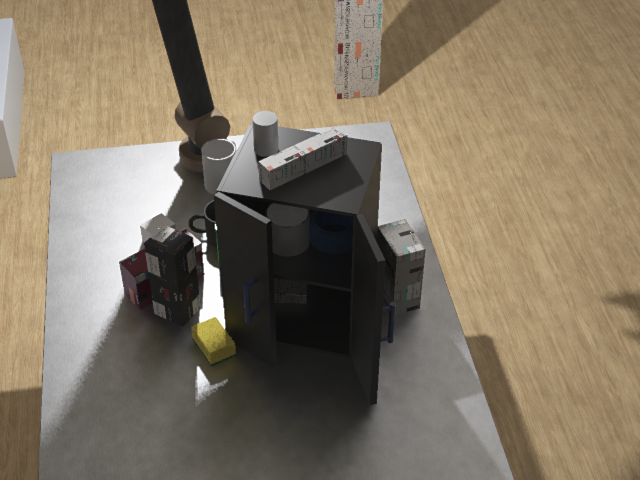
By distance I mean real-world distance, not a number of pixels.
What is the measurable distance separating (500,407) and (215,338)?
3.272 ft

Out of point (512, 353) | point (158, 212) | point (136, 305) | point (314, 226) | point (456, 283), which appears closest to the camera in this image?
point (314, 226)

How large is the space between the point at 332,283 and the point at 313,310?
22.2 cm

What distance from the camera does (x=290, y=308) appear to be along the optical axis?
7.341 ft

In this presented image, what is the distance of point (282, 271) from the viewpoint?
80.64 inches

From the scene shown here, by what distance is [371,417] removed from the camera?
203.8 cm

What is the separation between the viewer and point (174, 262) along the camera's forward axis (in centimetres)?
208.4

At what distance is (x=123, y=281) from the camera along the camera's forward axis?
7.374ft

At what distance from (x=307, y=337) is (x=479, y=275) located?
1122mm

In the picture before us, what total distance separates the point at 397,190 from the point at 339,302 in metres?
0.402

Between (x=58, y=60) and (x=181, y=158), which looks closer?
(x=181, y=158)

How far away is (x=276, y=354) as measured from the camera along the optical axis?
83.23 inches

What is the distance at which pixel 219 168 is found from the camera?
2461mm

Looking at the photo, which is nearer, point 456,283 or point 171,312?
point 171,312

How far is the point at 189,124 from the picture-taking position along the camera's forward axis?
2505 mm

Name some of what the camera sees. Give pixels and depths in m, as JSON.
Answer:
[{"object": "mug", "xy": [216, 161], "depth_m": 2.447}]

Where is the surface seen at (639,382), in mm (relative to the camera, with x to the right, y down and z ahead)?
(862, 384, 2878)

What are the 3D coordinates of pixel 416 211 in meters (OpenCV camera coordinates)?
(0.224, -0.066, 2.477)
